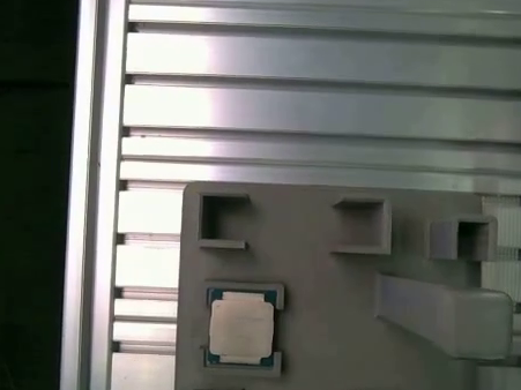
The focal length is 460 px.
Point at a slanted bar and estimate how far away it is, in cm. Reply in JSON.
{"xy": [445, 313], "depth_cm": 19.6}
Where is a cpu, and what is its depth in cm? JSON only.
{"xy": [240, 328], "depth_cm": 31.5}
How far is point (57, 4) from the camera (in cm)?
118.2
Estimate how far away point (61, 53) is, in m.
1.177
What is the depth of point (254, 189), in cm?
33.4
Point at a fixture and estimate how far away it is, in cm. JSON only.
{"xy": [324, 335], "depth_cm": 33.0}
